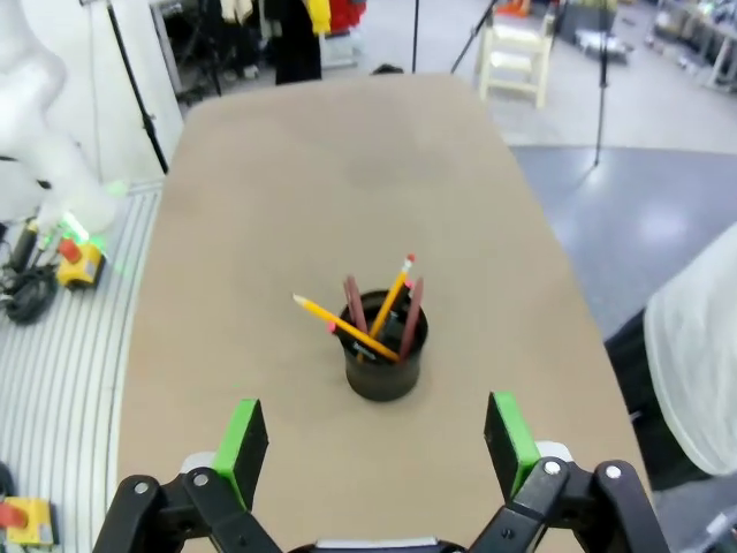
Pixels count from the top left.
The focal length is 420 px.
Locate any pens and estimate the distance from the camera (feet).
(380, 316), 1.3 ft
